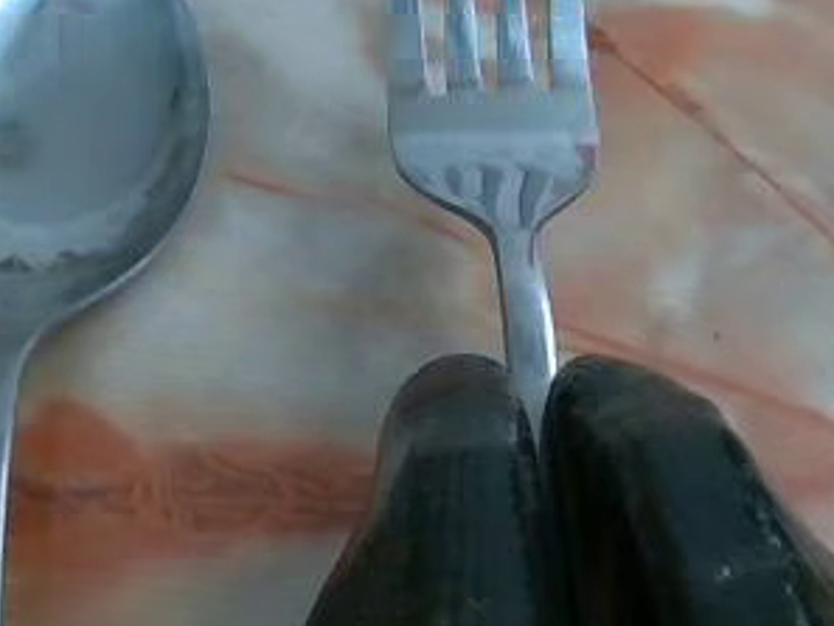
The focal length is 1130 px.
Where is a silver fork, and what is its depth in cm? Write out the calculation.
Pixel: (504, 147)
Edge pixels: (388, 118), (593, 114)
Size in pixels = √((593 - 388)² + (118 - 114)²) = 205 px
Real size ≈ 2.6 cm
Distance = focal length × real size / size in pixels = 1130 × 2.6 / 205 = 14.3 cm
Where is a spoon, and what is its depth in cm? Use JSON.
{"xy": [40, 110], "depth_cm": 12.1}
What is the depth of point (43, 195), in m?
0.118
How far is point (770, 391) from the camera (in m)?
0.122
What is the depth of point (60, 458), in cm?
11.0
